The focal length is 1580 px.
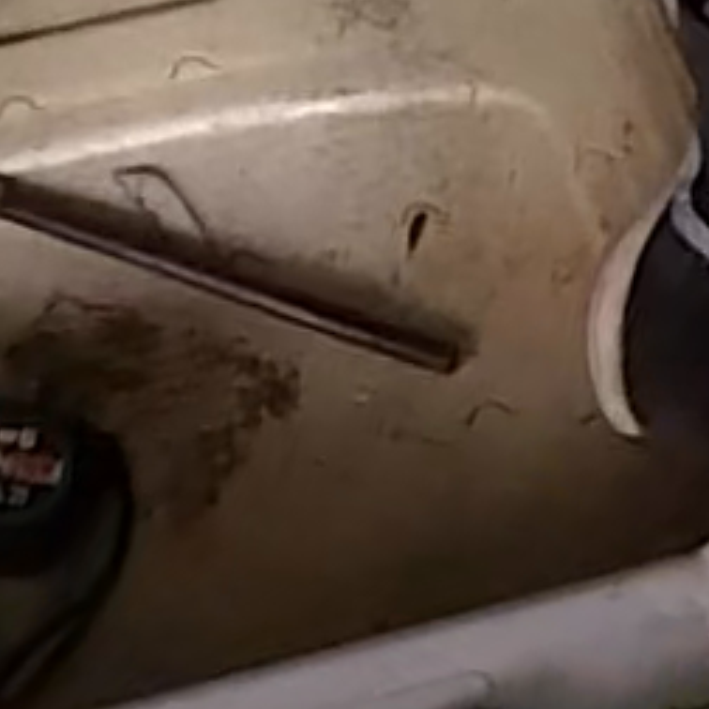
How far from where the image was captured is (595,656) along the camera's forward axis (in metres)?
0.522

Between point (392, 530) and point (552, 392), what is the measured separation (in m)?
0.089

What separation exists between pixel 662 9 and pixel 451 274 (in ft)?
0.562

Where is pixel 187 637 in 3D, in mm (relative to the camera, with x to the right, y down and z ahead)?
(-66, 111, 639)

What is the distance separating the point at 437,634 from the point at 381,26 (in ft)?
1.058

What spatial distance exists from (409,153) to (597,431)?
155mm

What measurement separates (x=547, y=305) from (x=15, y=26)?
28.2cm

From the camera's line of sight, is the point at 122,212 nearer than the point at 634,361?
No

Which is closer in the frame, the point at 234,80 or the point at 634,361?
the point at 634,361

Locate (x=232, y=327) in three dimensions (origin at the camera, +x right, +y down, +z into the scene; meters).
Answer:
(-0.053, -0.012, 0.693)

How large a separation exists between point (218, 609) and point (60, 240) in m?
0.180

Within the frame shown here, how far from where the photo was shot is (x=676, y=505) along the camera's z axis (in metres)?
0.635

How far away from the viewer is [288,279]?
2.296 feet

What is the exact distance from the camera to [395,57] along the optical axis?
0.729 meters

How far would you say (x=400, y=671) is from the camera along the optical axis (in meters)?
0.521

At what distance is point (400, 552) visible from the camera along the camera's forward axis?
65.3 centimetres

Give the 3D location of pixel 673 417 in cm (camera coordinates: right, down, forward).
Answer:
(12.1, 2.4, 60.2)

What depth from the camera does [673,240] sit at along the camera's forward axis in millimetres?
630

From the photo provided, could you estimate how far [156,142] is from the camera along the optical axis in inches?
28.28

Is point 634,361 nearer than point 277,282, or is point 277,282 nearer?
point 634,361

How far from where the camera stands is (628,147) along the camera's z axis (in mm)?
707
